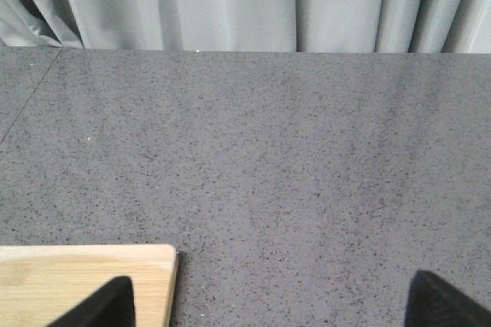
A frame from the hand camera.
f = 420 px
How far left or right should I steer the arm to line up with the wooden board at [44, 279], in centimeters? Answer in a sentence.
In the left-right direction, the wooden board at [44, 279] is displaced from the claw by 17.4 cm to the left.
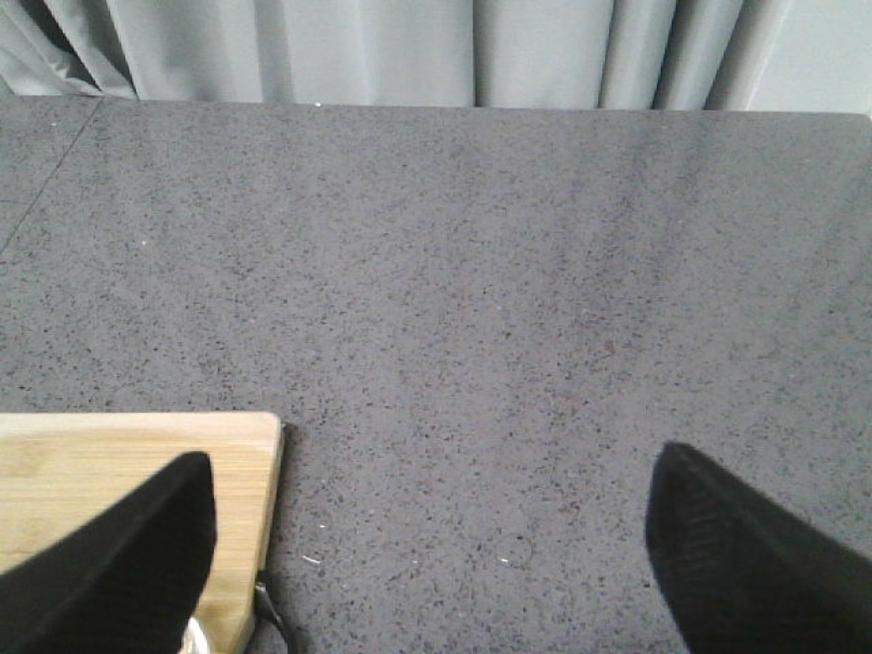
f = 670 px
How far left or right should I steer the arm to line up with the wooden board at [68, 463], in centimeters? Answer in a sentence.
In the left-right direction, the wooden board at [68, 463] is displaced from the claw by 17.6 cm to the left.
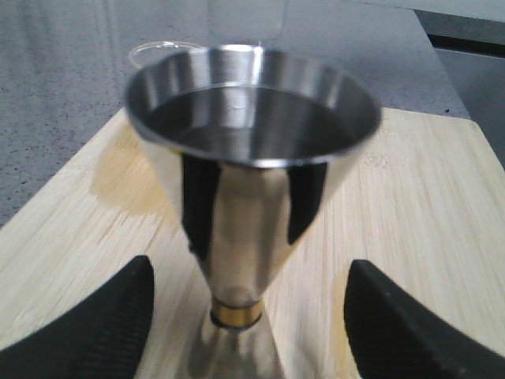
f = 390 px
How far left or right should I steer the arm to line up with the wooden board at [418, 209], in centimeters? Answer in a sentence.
In the left-right direction, the wooden board at [418, 209] is displaced from the claw by 9.9 cm to the right.
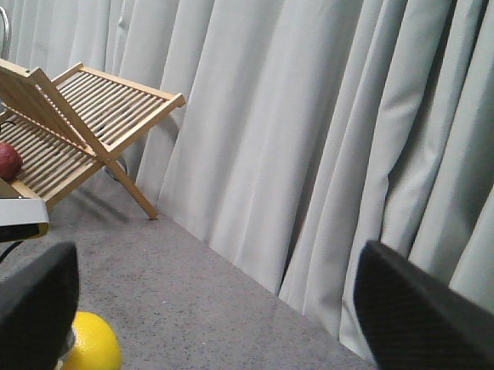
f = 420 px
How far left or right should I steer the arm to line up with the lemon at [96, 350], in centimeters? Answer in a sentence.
In the left-right direction, the lemon at [96, 350] is displaced from the claw by 10.8 cm to the left.
